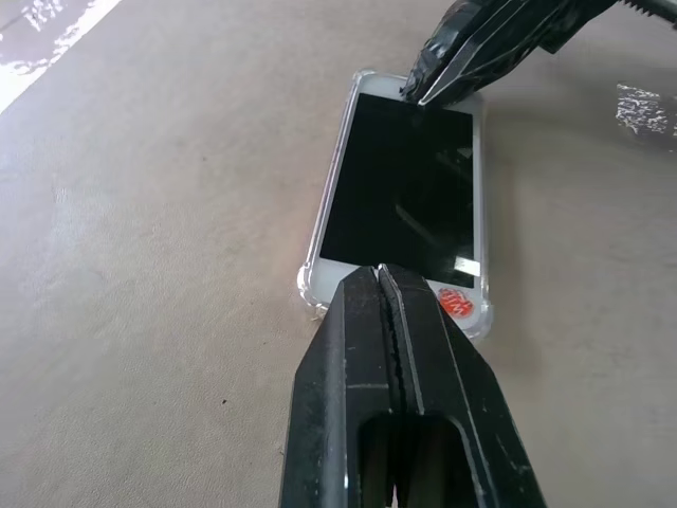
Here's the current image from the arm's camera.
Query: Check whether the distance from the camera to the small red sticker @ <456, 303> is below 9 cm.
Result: No.
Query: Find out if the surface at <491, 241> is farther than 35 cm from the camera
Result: No.
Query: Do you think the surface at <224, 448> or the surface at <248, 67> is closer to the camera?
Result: The surface at <224, 448>.
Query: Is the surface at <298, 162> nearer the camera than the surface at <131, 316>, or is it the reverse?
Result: The surface at <131, 316>.
